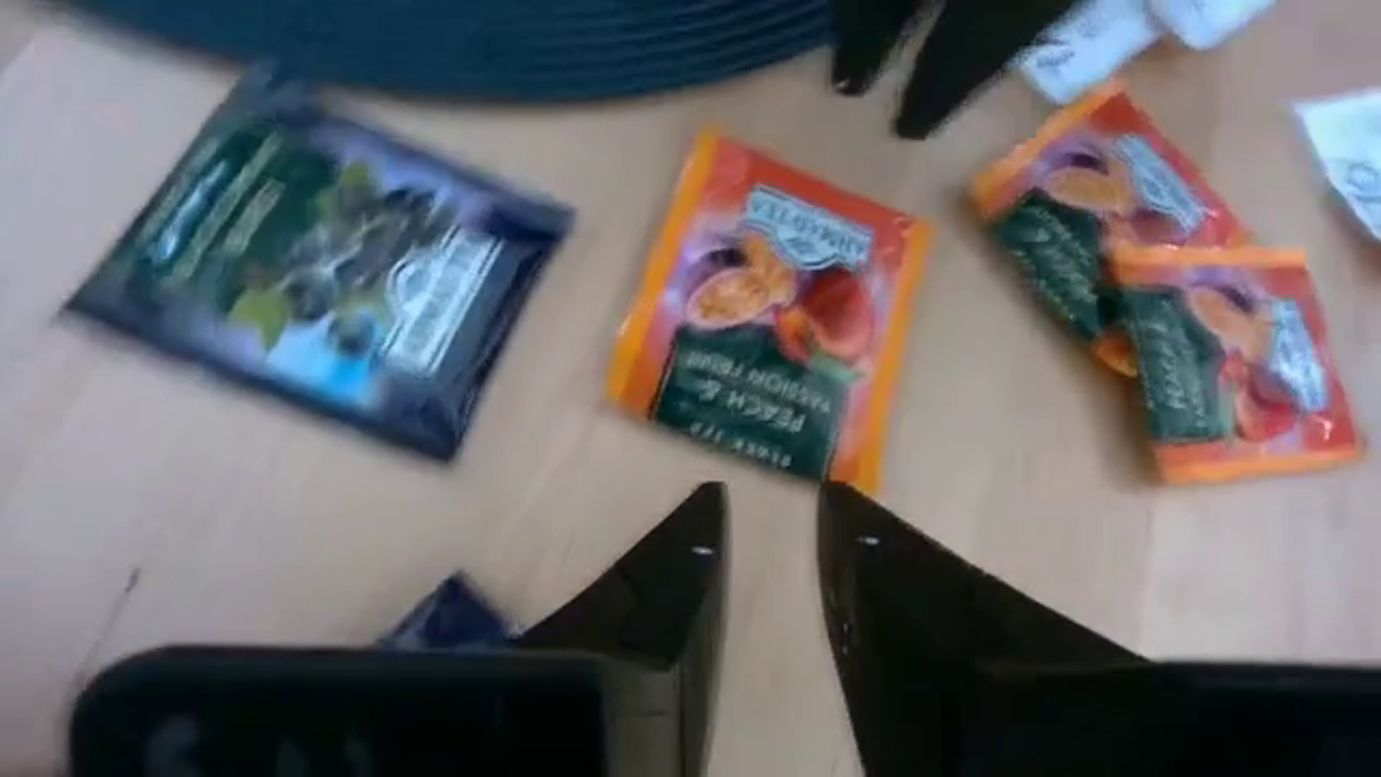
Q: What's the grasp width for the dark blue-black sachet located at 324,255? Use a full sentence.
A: The width of the dark blue-black sachet located at 324,255 is 7.6 cm.
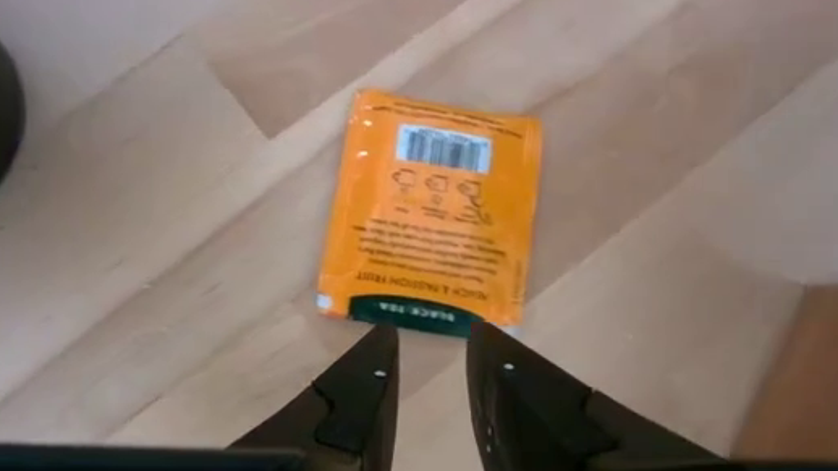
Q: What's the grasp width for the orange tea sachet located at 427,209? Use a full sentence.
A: The width of the orange tea sachet located at 427,209 is 6.5 cm.
